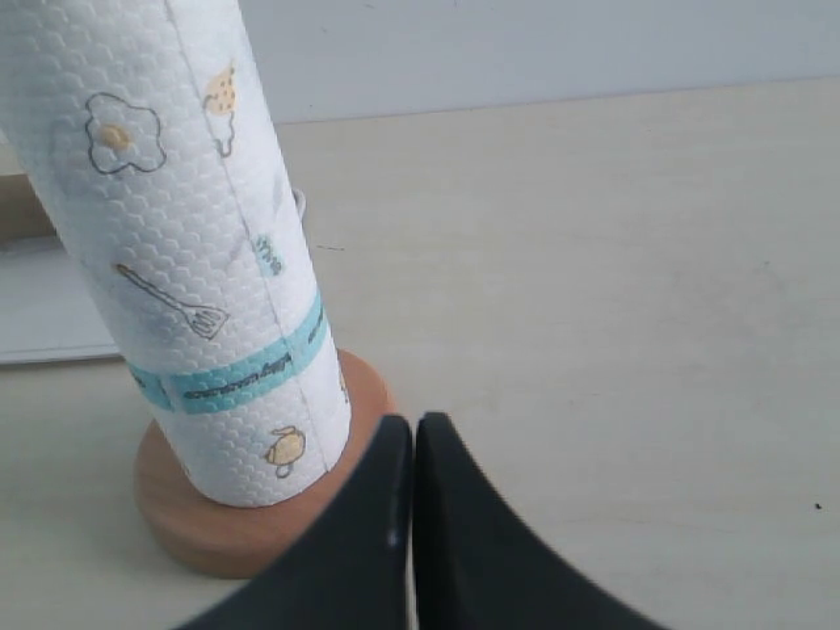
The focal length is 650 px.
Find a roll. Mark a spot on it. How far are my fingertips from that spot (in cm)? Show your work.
Where the fingertips would meet: pixel (415, 460), depth ~ 12.0 cm
Roll: pixel (185, 251), depth ~ 18.7 cm
Ahead = object depth - fingertip depth = 18.7 - 12.0 = 6.7 cm
Right of the fingertips ~ -6.6 cm
Down from the fingertips ~ -4.3 cm
Distance = sqrt(ahead**2 + right**2 + down**2) = sqrt(6.7**2 + (-6.6)**2 + (-4.3)**2) = 10.3 cm
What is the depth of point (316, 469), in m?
0.27
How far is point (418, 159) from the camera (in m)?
0.58
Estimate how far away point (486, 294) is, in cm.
41.5
